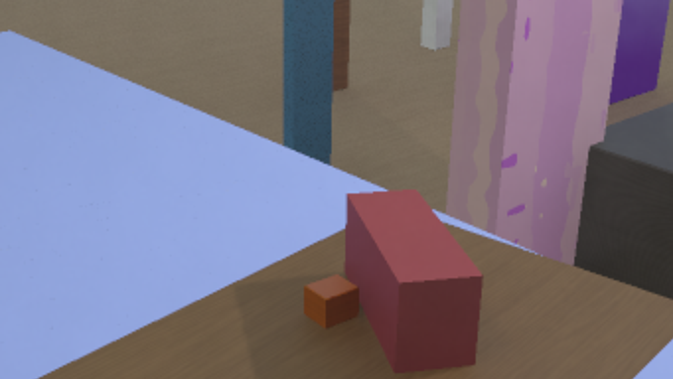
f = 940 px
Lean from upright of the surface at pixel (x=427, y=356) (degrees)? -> about 0 deg
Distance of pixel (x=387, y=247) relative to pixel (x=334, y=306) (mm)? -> about 51 millimeters
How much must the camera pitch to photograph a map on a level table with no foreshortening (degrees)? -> about 67 deg
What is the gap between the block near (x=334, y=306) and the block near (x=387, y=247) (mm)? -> about 5 millimeters
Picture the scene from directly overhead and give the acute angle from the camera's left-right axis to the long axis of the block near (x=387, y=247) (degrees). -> about 77 deg
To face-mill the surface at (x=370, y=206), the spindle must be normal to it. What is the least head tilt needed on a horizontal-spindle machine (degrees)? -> about 89 deg
